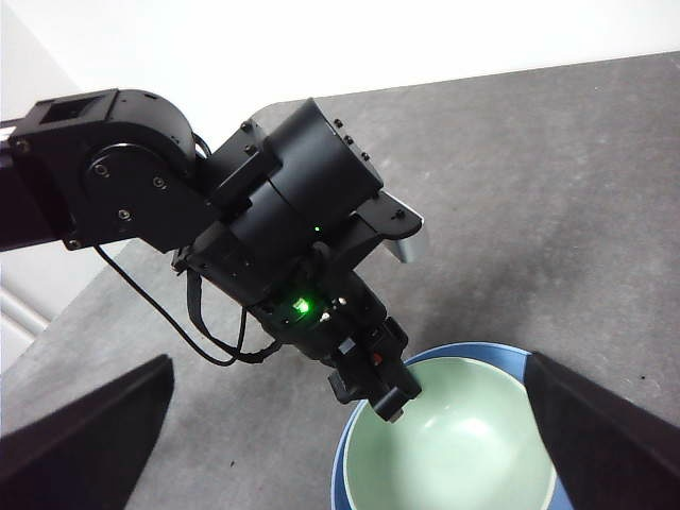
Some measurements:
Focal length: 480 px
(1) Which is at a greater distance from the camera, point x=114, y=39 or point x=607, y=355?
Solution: Point x=114, y=39
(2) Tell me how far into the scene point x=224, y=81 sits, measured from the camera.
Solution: Approximately 102.7 cm
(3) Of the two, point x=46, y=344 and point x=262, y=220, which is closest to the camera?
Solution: Point x=262, y=220
